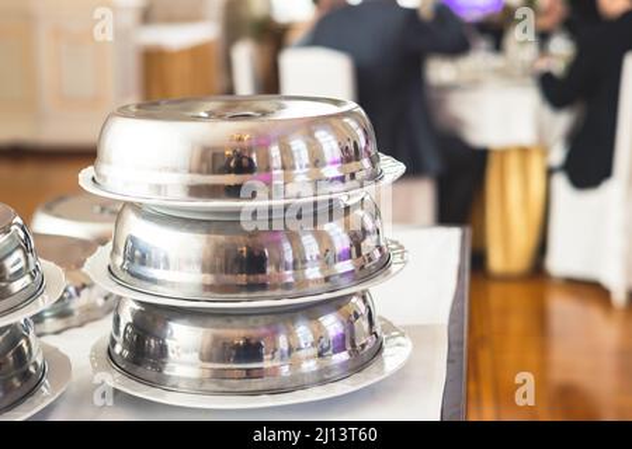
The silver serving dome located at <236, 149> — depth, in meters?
1.302 m.
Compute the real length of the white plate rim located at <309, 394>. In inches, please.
11.2 in.
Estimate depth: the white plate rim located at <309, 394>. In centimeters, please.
134.0 cm.
